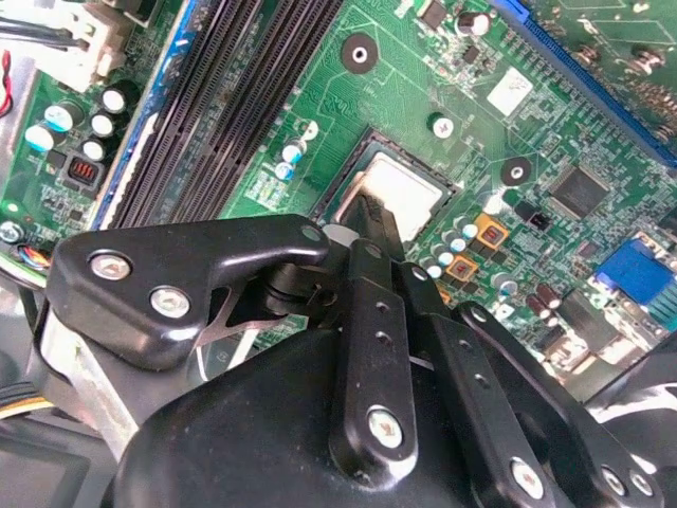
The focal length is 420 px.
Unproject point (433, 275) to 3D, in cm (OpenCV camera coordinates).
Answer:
(4.0, 1.0, 17.3)

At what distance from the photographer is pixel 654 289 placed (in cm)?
16.5

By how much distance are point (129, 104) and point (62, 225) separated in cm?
5.9

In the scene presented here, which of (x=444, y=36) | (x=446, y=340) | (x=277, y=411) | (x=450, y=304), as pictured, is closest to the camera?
(x=277, y=411)

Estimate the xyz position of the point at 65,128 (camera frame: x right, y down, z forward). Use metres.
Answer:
(-0.085, -0.038, 0.129)

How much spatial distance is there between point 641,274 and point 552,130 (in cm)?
7.4

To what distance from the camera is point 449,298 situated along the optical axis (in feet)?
0.605

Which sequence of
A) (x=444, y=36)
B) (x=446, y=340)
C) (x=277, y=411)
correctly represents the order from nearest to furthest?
(x=277, y=411), (x=446, y=340), (x=444, y=36)

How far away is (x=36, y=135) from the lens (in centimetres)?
12.9

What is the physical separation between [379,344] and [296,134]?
89 millimetres

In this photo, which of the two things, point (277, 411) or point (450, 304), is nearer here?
point (277, 411)

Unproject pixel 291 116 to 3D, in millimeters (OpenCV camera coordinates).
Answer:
(-16, -46, 143)

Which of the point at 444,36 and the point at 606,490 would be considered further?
the point at 444,36

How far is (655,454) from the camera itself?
0.136 metres

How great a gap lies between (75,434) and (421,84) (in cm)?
24.2

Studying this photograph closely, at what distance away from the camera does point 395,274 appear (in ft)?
0.418

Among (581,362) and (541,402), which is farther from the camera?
(581,362)

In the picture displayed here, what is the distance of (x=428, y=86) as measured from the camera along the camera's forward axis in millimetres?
142

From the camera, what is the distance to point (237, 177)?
0.479 feet

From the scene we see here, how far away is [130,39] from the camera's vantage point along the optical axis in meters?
0.124

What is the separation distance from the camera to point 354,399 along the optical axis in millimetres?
67

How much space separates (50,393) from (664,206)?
22.2cm

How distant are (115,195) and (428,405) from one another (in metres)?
0.108
